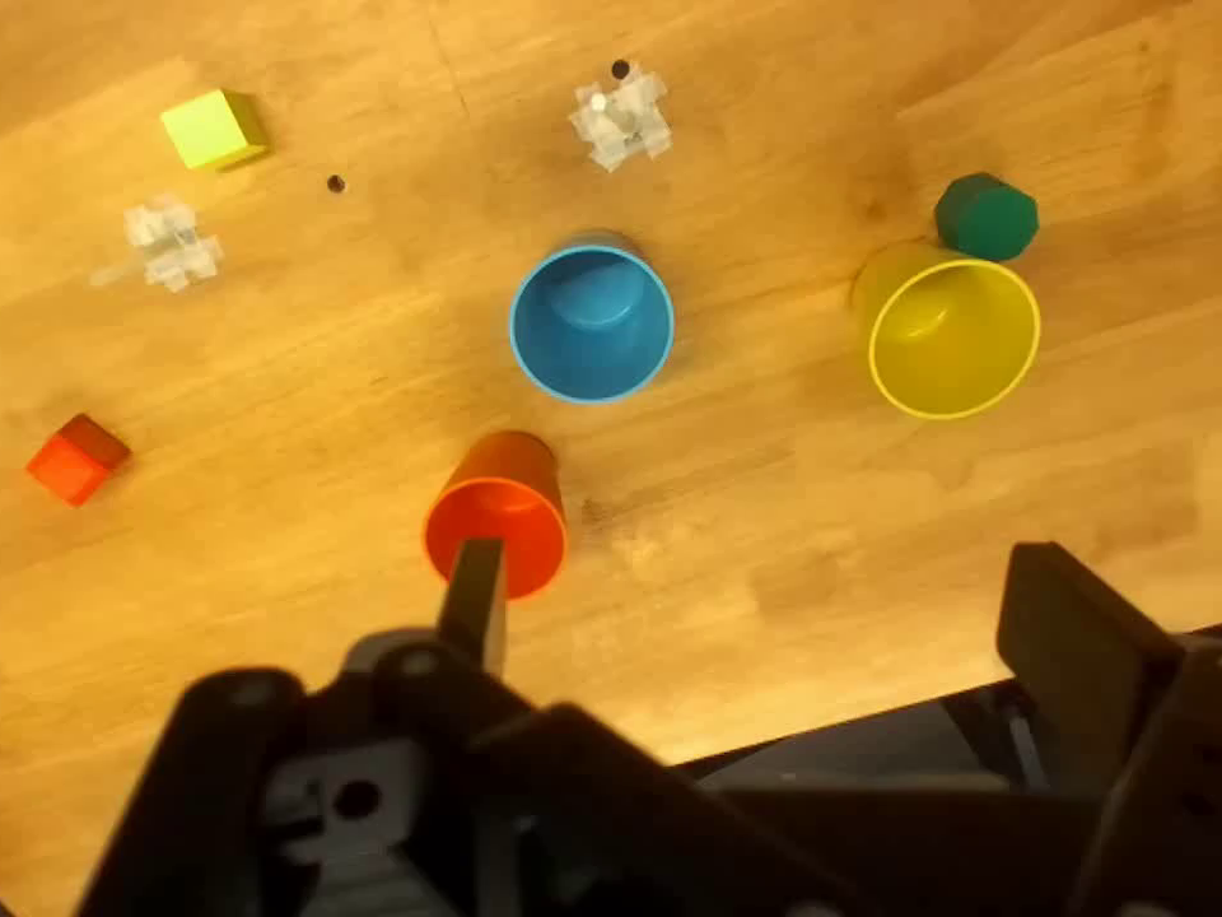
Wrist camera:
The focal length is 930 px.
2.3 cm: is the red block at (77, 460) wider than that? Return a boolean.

True

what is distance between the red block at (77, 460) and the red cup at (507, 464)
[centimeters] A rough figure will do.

Around 26 cm

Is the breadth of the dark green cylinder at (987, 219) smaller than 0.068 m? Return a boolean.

True

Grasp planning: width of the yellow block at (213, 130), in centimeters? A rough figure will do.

Around 4 cm

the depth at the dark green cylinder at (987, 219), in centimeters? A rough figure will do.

Around 45 cm

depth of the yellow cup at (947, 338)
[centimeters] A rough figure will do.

Around 50 cm

